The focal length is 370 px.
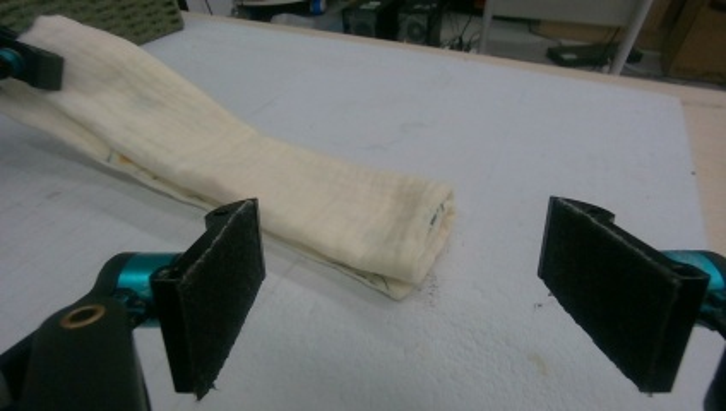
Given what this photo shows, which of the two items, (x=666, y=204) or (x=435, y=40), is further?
(x=435, y=40)

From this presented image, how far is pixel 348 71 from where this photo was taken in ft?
1.277

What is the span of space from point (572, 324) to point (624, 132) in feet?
0.636

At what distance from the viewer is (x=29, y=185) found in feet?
0.855

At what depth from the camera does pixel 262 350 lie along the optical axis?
6.54 inches

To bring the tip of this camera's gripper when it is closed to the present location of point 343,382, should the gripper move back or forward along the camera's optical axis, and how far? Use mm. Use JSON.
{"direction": "forward", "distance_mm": 42}

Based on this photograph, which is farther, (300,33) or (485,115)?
(300,33)

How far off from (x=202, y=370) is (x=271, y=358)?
0.103m

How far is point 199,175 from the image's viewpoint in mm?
227

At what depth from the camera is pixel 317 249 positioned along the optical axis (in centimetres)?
19.3

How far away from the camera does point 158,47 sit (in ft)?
1.529

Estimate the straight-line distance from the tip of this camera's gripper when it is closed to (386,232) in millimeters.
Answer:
80

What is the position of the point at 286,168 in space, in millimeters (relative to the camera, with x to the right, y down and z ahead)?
(-48, -23, 235)

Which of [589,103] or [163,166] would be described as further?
[589,103]

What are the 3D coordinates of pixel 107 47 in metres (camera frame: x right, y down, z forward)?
(-0.173, -0.107, 0.250)

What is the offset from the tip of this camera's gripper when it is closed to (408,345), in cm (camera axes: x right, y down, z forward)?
(1.2, 5.6, 5.4)

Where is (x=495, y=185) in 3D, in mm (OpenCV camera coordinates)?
(88, -13, 245)

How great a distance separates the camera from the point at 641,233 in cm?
21.1

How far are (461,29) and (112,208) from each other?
2476 millimetres

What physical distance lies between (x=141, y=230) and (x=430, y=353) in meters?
0.182

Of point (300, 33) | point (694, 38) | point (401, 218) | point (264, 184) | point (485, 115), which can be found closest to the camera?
point (401, 218)

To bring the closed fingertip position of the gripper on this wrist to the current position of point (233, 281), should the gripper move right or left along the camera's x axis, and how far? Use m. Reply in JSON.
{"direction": "left", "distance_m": 0.037}

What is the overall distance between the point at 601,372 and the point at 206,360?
0.526 feet

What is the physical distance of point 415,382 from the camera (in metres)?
0.154

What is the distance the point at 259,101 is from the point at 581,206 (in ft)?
1.023

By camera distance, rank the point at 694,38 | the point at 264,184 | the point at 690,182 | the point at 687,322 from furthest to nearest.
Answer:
the point at 694,38 → the point at 690,182 → the point at 264,184 → the point at 687,322

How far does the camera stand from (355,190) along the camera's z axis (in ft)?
0.716
